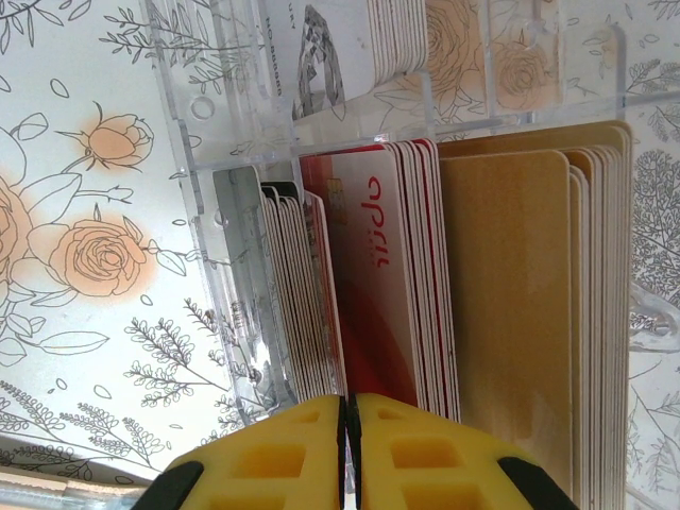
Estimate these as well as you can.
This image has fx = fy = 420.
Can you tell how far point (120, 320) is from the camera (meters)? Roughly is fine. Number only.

0.14

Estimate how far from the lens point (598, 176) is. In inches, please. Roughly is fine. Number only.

3

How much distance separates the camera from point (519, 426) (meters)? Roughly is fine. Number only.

0.09

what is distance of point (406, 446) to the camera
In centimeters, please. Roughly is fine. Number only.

7

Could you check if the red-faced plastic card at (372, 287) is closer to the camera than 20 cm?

Yes.

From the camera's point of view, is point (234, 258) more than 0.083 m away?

Yes.

